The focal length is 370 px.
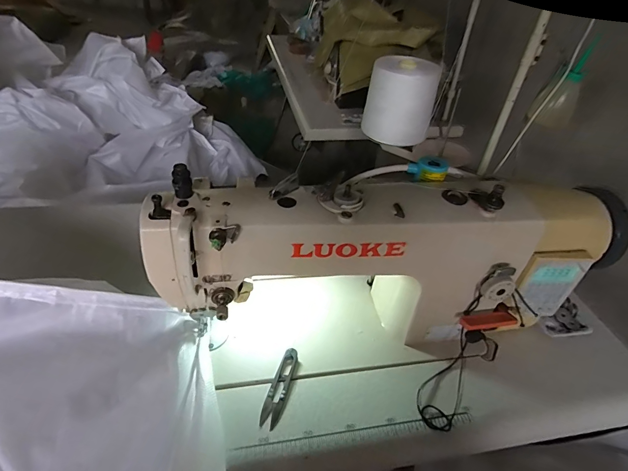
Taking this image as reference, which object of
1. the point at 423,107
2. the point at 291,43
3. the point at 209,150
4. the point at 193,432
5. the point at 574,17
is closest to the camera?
the point at 193,432

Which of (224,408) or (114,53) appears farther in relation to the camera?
(114,53)

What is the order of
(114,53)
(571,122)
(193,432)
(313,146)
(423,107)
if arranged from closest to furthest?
(193,432)
(423,107)
(571,122)
(114,53)
(313,146)

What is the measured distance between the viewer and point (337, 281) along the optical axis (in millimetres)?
617

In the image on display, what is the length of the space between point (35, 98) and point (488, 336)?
1.120 metres

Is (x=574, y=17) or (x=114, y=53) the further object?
(x=114, y=53)

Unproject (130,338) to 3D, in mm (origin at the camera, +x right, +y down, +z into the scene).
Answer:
(-235, 132, 470)

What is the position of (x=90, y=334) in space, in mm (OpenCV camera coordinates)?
(-277, 122, 455)

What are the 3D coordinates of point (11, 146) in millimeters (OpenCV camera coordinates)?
(-726, -214, 880)

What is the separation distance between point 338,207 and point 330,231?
0.029 m

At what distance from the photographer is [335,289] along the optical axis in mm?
595

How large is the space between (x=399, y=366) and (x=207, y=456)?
0.867 ft

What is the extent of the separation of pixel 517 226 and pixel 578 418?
30.0 centimetres

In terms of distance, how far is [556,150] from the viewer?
934 mm

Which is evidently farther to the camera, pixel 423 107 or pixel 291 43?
pixel 291 43

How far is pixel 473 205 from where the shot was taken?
0.432 meters

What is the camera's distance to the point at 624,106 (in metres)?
0.815

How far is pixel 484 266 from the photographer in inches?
18.17

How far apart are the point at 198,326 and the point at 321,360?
0.179 metres

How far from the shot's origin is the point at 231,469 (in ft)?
1.286

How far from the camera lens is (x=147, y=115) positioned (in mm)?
1158

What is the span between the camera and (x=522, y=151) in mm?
994

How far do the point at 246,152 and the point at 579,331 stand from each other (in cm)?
123.0
